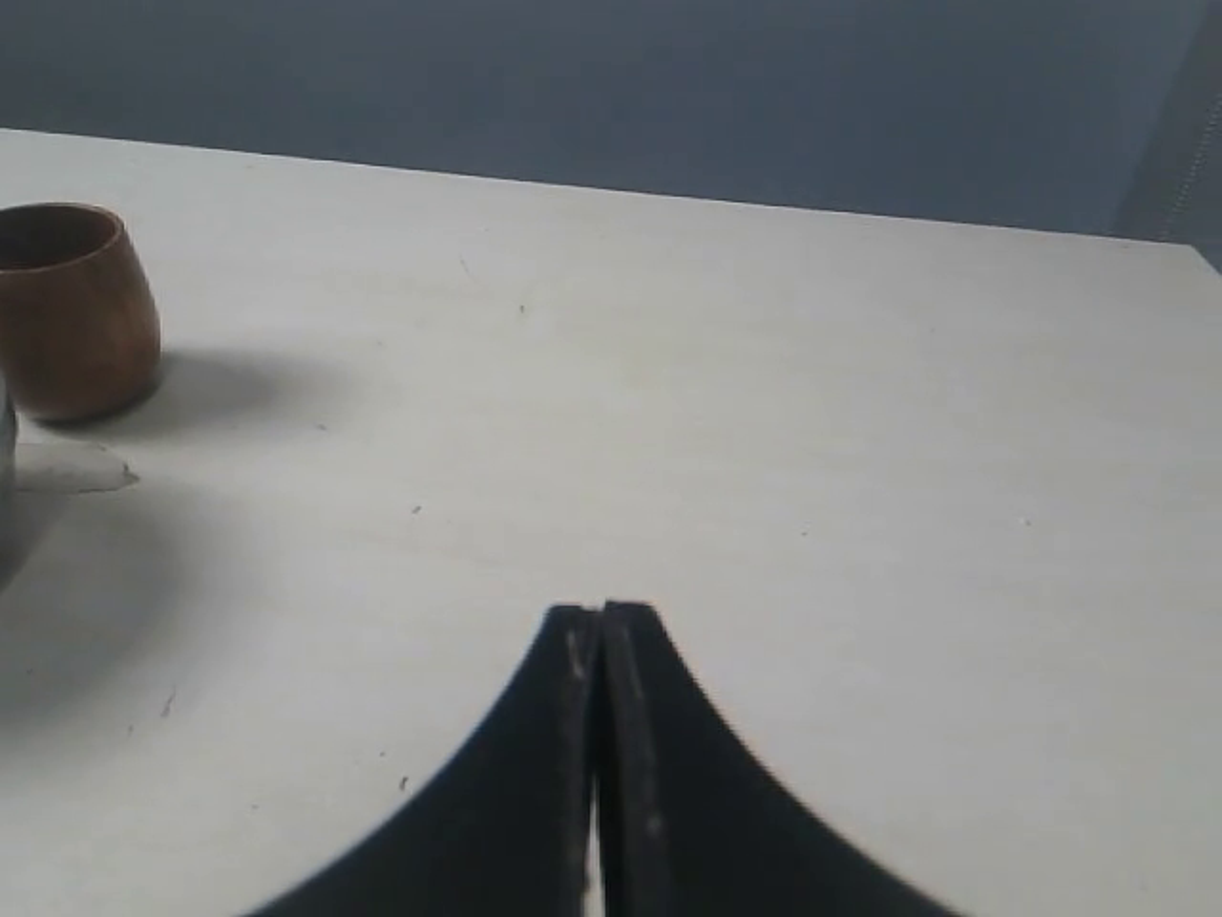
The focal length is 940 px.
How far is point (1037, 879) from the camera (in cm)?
27.8
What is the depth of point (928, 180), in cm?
89.5
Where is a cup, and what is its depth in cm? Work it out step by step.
Position in the image: (79, 314)
Endpoints: (80, 205), (80, 419)
Size in the image = 419 − 205 = 214 px
Actual size ≈ 9.3 cm
Depth = focal length × actual size / size in the image = 940 × 9.3 / 214 = 40.9 cm
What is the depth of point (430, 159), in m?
0.891
